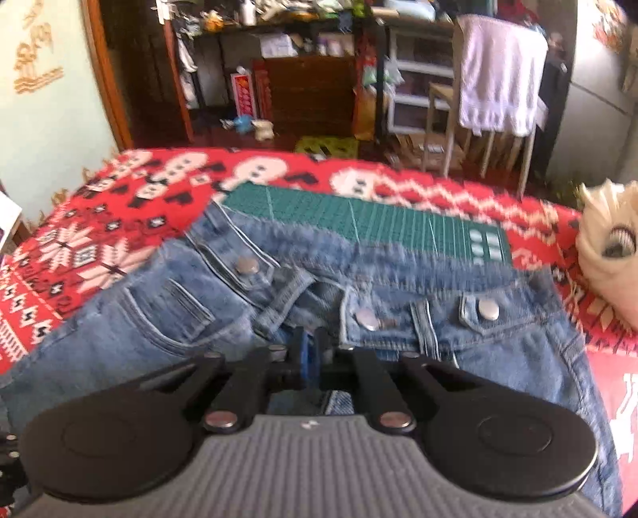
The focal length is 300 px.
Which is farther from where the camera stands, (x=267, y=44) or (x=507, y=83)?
(x=267, y=44)

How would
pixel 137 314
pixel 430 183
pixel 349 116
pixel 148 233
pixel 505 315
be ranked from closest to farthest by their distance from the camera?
pixel 505 315 → pixel 137 314 → pixel 148 233 → pixel 430 183 → pixel 349 116

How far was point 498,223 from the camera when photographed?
26.9 cm

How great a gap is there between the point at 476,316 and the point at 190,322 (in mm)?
199

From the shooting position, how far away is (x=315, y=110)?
1529 millimetres

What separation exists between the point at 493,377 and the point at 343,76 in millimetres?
1592

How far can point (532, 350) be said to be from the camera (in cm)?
15.6

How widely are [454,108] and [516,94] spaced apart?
0.221 m

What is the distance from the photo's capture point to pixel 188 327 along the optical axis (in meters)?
0.191

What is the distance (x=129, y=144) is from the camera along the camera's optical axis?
1.277 meters

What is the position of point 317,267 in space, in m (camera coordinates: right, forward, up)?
(0.006, 0.225, -0.004)

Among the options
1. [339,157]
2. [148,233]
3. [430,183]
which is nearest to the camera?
[148,233]

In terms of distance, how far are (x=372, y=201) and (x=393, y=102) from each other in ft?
5.093

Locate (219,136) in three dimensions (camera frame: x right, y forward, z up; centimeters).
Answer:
(-57.6, 174.2, 81.2)

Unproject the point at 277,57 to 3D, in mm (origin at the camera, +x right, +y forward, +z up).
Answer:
(-173, 1361, 1136)

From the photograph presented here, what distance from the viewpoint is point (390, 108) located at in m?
1.531

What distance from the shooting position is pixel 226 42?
5.303ft

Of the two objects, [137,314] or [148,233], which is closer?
[137,314]

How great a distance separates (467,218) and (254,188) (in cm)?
23.9

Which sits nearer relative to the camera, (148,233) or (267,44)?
(148,233)

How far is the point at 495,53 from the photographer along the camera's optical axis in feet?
1.837

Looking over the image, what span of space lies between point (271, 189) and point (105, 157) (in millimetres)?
1383

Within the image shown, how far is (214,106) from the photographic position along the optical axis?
1.970m
